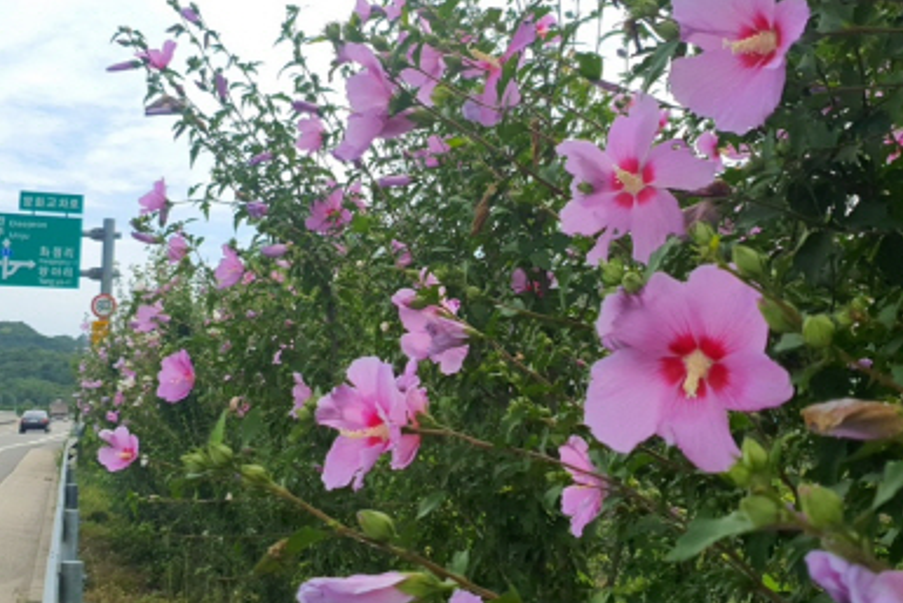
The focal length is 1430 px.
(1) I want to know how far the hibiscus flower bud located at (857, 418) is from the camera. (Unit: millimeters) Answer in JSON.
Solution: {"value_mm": 656}
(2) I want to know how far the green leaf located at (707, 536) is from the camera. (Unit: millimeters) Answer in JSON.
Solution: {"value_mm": 654}
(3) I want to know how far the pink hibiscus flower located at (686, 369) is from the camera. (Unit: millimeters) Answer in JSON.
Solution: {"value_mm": 690}
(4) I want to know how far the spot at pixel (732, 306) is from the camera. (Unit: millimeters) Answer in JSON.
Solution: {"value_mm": 682}
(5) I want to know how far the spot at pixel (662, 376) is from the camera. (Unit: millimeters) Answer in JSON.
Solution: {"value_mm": 690}
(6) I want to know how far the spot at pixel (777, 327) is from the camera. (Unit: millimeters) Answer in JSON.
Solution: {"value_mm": 678}
